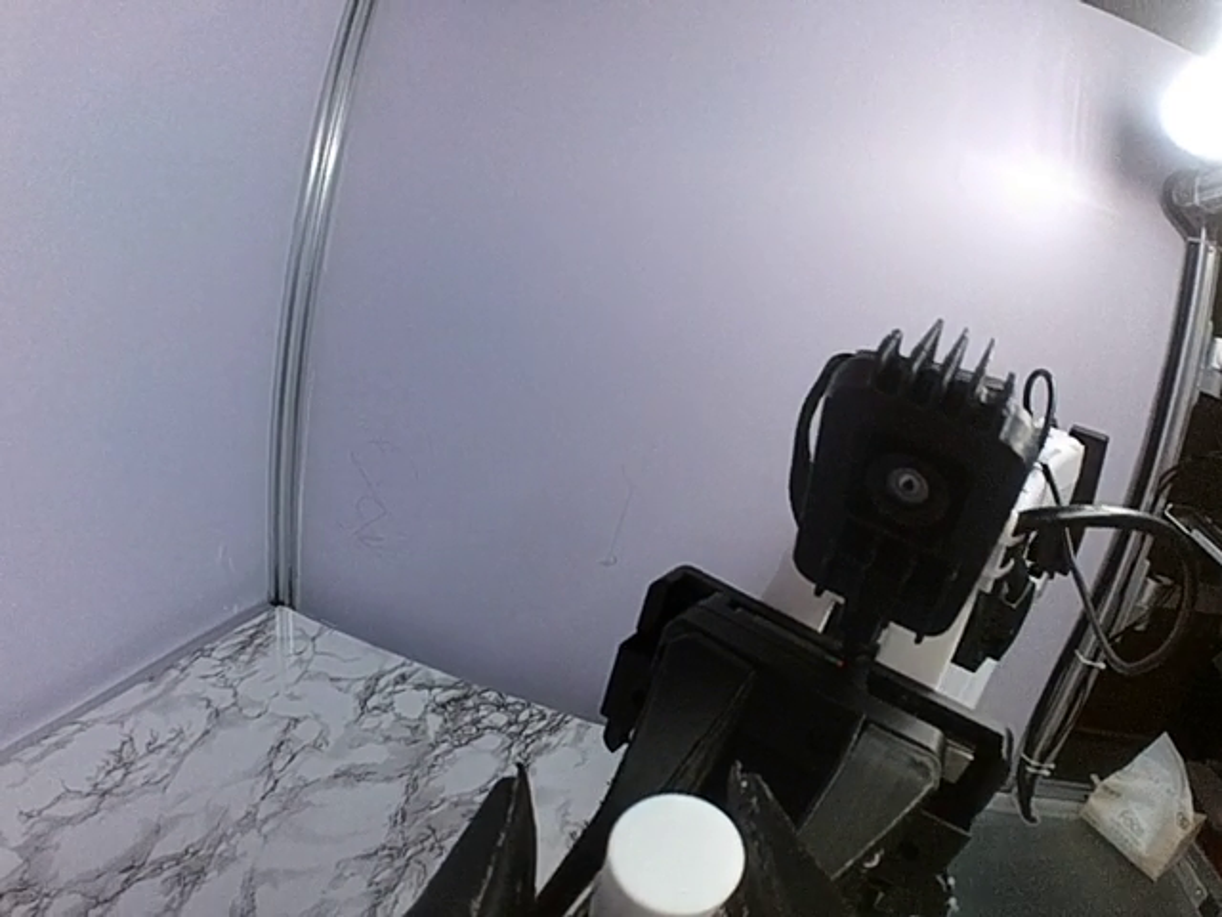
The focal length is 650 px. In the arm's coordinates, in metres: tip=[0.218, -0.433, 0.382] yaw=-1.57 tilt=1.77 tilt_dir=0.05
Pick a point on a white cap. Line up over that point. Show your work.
White cap: pixel (676, 858)
Spot straight below the gripper: (607, 872)
Error right in the picture ≈ 0.002 m
Error up in the picture ≈ -0.024 m (measured in the arm's xy plane; from this camera angle, the point appears above the landing spot)
Picture right, in the arm's axes = (cos(yaw), sin(yaw)) = (cos(-1.57), sin(-1.57)) = (0.001, -1.000)
Picture up, in the arm's axes = (-sin(yaw), cos(yaw)) = (1.000, 0.001)
Move = error right × picture right + error up × picture up = 0.002 × (0.001, -1.000) + (-0.024) × (1.000, 0.001) = (-0.024, -0.002) m
Goal = tip + move = (0.218, -0.433) + (-0.024, -0.002) = (0.194, -0.435) m
Length of the move = √((-0.024)² + (-0.002)²) = 0.024 m
Already lined up (within 0.02 m)? 0.024 ≥ 0.02, so no
